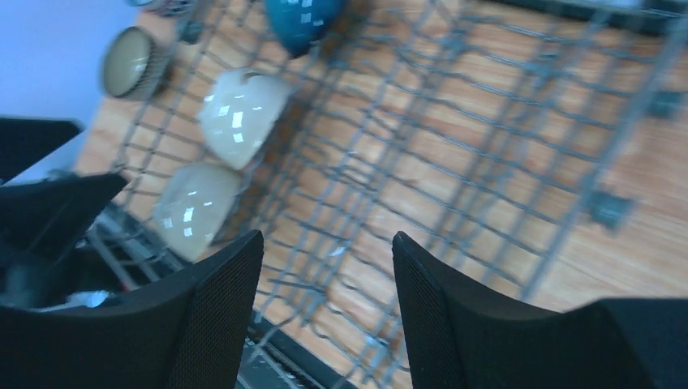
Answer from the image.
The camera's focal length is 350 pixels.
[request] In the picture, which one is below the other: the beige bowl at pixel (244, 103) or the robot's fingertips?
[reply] The robot's fingertips.
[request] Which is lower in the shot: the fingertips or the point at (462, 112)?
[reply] The fingertips.
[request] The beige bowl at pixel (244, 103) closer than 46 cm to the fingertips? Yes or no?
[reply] Yes.
